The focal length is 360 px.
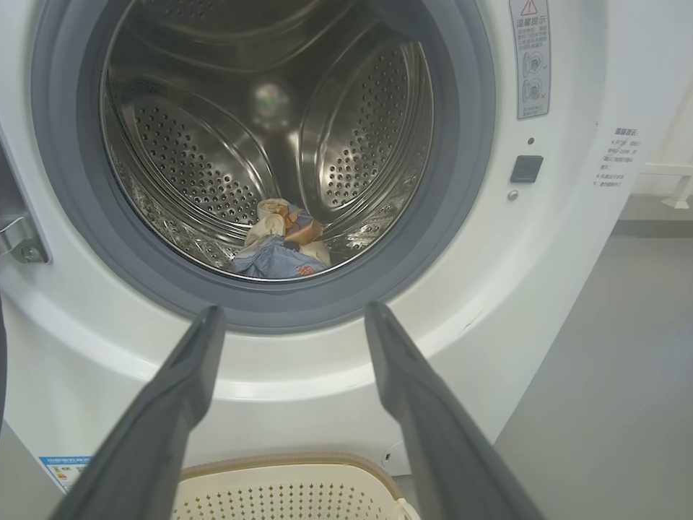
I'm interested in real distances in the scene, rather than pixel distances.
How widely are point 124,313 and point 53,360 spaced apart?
0.077 meters

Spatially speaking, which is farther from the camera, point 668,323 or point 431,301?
point 668,323

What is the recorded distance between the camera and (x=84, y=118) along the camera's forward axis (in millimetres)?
217

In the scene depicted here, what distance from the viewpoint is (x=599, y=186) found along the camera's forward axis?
30.2 centimetres

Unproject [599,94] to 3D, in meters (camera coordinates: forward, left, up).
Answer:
(0.261, -0.177, 0.116)

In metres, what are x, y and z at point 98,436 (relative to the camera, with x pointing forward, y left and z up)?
(0.350, 0.265, -0.191)

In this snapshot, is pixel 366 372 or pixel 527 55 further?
pixel 366 372

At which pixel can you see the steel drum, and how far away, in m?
(203, 144), 0.560 m

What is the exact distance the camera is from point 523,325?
37.7 cm

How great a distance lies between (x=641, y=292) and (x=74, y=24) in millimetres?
1285

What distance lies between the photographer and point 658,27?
241 mm

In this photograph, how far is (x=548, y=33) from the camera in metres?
0.245

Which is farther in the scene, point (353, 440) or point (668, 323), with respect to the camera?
point (668, 323)

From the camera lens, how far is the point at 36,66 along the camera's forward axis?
0.612ft

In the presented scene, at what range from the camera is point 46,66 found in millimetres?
188

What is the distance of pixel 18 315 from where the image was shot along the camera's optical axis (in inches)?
10.09

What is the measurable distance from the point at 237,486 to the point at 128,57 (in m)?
0.588

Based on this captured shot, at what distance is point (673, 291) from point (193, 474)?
1257 millimetres
